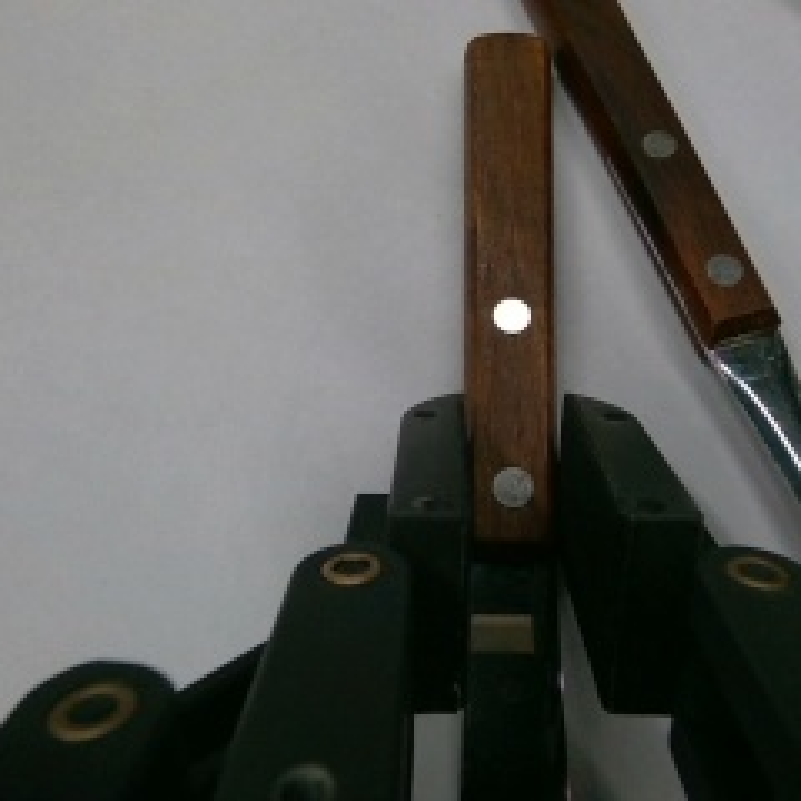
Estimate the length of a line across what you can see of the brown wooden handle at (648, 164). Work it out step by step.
Real size ~ 1.3 cm
Edges: (618, 180), (689, 144)
Size in the image = sqrt((689 - 618)**2 + (180 - 144)**2) = 80 px
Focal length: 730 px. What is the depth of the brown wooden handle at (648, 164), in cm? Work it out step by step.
Distance = focal length * real size / size in the image = 730 * 1.3 / 80 = 11.9 cm
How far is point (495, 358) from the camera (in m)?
0.093
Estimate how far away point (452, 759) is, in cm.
8.0
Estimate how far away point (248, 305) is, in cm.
12.5
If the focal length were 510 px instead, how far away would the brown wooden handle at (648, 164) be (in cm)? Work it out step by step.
Distance = focal length * real size / size in the image = 510 * 1.3 / 80 = 8.3 cm
